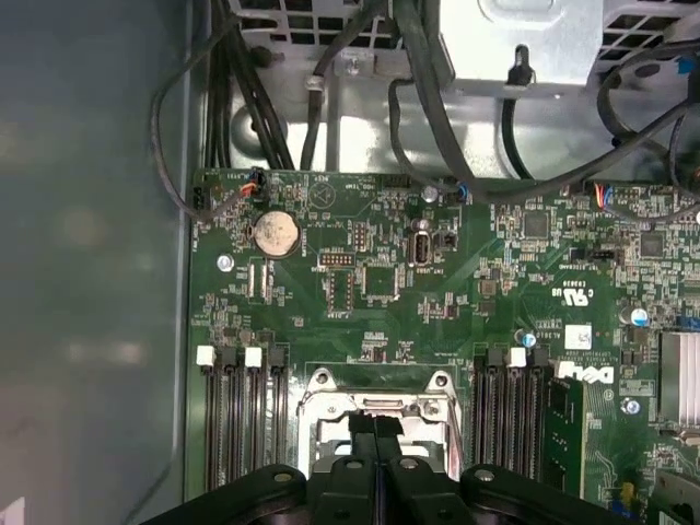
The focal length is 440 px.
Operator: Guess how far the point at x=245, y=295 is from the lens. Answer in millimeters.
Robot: 205 mm
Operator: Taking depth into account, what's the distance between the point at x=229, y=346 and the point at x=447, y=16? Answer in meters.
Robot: 0.148 m
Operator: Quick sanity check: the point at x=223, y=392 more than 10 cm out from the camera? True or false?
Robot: true
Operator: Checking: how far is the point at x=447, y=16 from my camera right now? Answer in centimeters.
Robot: 12.5 cm
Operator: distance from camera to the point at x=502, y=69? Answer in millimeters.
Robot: 126 mm
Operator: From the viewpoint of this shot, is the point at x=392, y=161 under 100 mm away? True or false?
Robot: false
